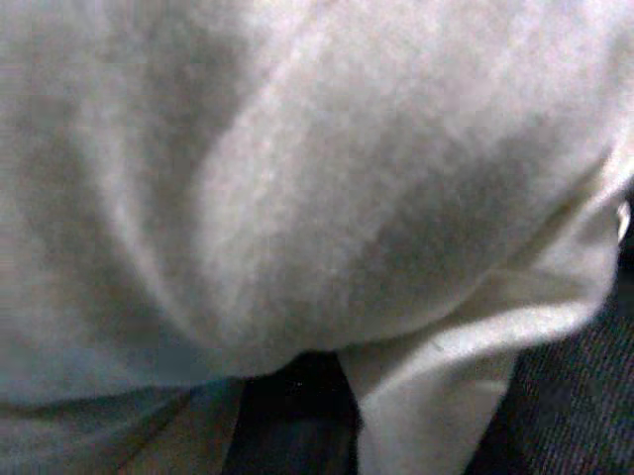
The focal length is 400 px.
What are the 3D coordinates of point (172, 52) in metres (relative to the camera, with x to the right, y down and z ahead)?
(-0.019, -0.024, 0.053)

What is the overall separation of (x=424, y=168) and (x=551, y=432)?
50mm

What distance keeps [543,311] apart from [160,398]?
0.061 metres

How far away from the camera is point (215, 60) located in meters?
0.054

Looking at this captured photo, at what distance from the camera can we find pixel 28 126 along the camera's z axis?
0.168 ft

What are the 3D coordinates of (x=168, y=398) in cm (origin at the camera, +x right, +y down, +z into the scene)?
(-2.5, 2.7, 6.7)

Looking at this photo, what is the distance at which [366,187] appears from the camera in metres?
0.056

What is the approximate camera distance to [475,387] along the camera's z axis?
2.37 inches

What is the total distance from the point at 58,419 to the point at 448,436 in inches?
2.30

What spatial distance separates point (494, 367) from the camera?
0.197 feet

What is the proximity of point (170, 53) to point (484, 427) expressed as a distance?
72 mm

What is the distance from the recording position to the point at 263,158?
57 millimetres

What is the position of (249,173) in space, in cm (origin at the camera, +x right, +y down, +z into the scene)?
(-1.0, -0.8, 5.7)

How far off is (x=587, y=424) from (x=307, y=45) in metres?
0.074

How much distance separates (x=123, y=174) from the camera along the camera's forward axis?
2.14 inches

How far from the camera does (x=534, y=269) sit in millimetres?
59

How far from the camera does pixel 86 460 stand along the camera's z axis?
63mm

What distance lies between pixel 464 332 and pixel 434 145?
2.7 cm
